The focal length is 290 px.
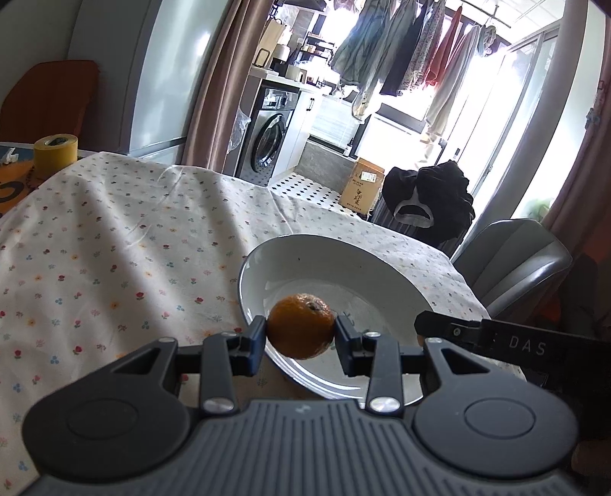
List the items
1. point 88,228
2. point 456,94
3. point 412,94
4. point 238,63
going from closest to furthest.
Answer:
point 88,228 → point 238,63 → point 456,94 → point 412,94

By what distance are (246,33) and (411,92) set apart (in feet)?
4.92

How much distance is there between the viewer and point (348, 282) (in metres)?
0.31

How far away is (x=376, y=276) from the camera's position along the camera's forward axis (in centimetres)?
31.7

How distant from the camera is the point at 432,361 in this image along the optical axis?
77 mm

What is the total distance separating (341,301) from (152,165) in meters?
0.36

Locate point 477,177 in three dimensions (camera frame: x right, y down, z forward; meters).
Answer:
(1.009, -0.437, 1.346)

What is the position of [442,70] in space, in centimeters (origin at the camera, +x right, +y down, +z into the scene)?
(98.6, -128.2, 148.3)

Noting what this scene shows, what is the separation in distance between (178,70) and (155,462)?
107.1cm

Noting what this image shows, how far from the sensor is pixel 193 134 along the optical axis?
101.5 centimetres

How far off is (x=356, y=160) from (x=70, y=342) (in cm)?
245.3

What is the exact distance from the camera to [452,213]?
107.4 centimetres

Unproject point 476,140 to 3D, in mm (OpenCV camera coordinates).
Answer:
(1224, -799, 1587)

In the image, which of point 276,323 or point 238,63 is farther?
point 238,63

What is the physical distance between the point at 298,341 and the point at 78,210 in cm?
30.0

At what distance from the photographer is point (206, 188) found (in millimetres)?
396

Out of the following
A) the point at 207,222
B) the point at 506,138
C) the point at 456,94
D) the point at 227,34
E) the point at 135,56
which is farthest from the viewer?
the point at 456,94

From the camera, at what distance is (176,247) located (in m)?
0.28

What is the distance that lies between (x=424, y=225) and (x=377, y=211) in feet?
0.79

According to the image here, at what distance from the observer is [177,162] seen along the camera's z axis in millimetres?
1052

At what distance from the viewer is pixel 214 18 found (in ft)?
2.40

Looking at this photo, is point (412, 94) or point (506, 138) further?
point (412, 94)
